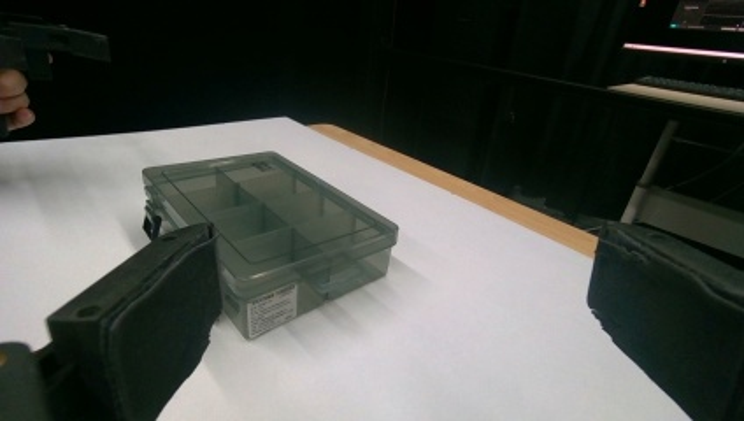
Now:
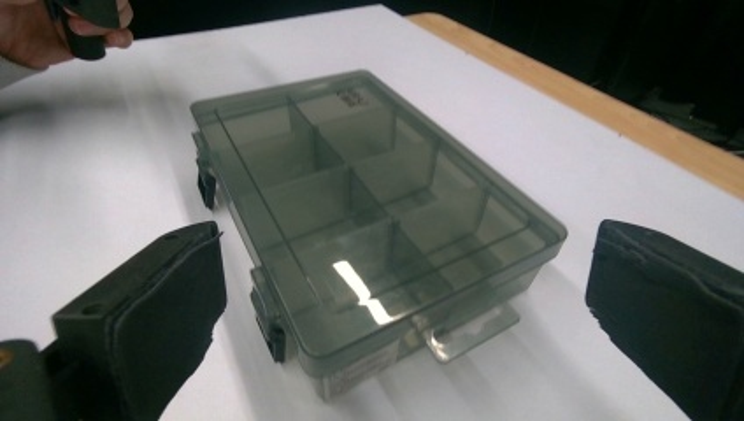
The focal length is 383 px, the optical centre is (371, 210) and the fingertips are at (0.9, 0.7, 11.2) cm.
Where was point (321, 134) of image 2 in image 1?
[242, 187]
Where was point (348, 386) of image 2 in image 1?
[264, 329]
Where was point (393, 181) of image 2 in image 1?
[294, 215]
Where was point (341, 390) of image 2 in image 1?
[259, 330]
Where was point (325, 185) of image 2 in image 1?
[246, 213]
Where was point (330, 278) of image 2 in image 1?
[253, 251]
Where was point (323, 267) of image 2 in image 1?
[249, 247]
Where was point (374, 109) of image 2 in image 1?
[280, 173]
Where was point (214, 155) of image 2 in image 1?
[168, 198]
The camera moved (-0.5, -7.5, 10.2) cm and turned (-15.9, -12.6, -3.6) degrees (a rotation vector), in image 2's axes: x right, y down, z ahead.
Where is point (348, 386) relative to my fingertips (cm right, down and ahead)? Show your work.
Same point in image 1: (264, 329)
Lens distortion: small
Without the rotation = (264, 329) rotated by (15.9, 12.6, 3.6) degrees = (350, 213)
Shift in y = 213 - 386 = -173 px
Pixels from centre = 213 - 210 = 3 px
Depth = (focal length · move down - pixels from centre · move ahead) / shift = (383 · (-7.5) - 3 · 10.2) / (-173) = (-2872.5 - 30.6) / (-173) = -2903.1 / (-173) = 16.8 cm
Right of the camera = (x - centre x) · depth / focal length = (348 - 371) · 16.8 / 383 = -1.0 cm
Down from the camera = (y - centre y) · depth / focal length = (386 - 210) · 16.8 / 383 = 7.7 cm
From the fingertips = (right, down, depth) - fingertips = (-1.0, 7.7, 16.8) - (0.9, 0.7, 11.2) = (-1.9, 7.0, 5.6) cm
Between the fingers? no
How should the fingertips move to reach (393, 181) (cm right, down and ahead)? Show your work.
Same point in image 1: (294, 215)
Lens distortion: small
Without the rotation = (294, 215) rotated by (15.9, 12.6, 3.6) degrees = (382, 105)
Shift in y = 105 - 181 = -76 px
Pixels from centre = 105 - 210 = -105 px
Depth = (focal length · move down - pixels from centre · move ahead) / shift = (383 · (-7.5) - (-105) · 10.2) / (-76) = (-2872.5 - (-1071)) / (-76) = -1801.5 / (-76) = 23.7 cm
Right of the camera = (x - centre x) · depth / focal length = (393 - 371) · 23.7 / 383 = 1.4 cm
Down from the camera = (y - centre y) · depth / focal length = (181 - 210) · 23.7 / 383 = -1.8 cm
From the fingertips = (right, down, depth) - fingertips = (1.4, -1.8, 23.7) - (0.9, 0.7, 11.2) = (0.5, -2.5, 12.5) cm
Between the fingers? no
